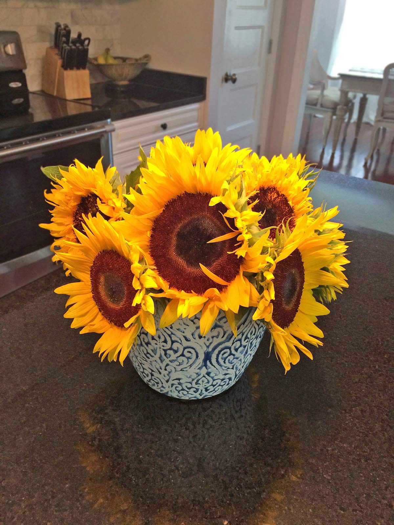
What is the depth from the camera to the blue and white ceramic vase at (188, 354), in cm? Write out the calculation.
Edge pixels: (128, 356), (265, 327)
Real size parallel to the image plane ≈ 18.1 cm
Size in the image = √((265 - 128)² + (356 - 327)²) = 140 px
Focal length ≈ 430 px
Distance = focal length × real size / size in the image = 430 × 18.1 / 140 = 55.6 cm
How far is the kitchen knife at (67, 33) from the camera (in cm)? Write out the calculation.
Edge pixels: (66, 24), (67, 44)
Real size parallel to the image plane ≈ 10.2 cm
Size in the image = √((67 - 66)² + (44 - 24)²) = 20 px
Distance = focal length × real size / size in the image = 430 × 10.2 / 20 = 219.3 cm
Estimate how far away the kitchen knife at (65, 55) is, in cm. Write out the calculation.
Edge pixels: (66, 44), (65, 70)
Real size parallel to the image plane ≈ 13.1 cm
Size in the image = √((66 - 65)² + (70 - 44)²) = 26 px
Distance = focal length × real size / size in the image = 430 × 13.1 / 26 = 216.7 cm
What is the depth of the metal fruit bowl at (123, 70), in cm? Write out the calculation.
Edge pixels: (89, 62), (150, 58)
Real size parallel to the image plane ≈ 36.1 cm
Size in the image = √((150 - 89)² + (62 - 58)²) = 61 px
Distance = focal length × real size / size in the image = 430 × 36.1 / 61 = 254.5 cm
